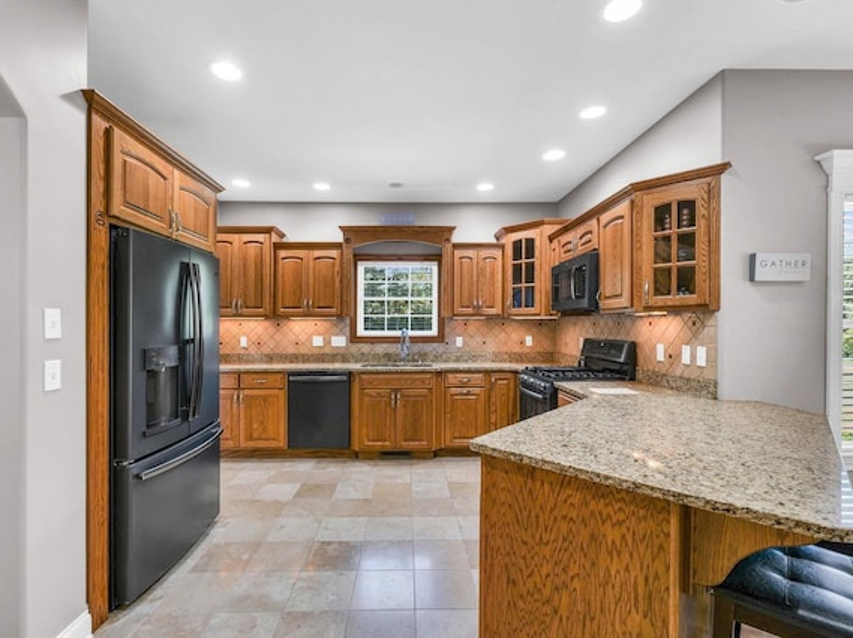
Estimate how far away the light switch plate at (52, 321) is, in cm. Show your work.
Opposite edges: (52, 307), (52, 340)
True size ≈ 12.6 cm
Apparent size = 340 − 307 = 33 px
Focal length ≈ 410 px
Distance = focal length × true size ÷ apparent size = 410 × 12.6 ÷ 33 = 156.5 cm
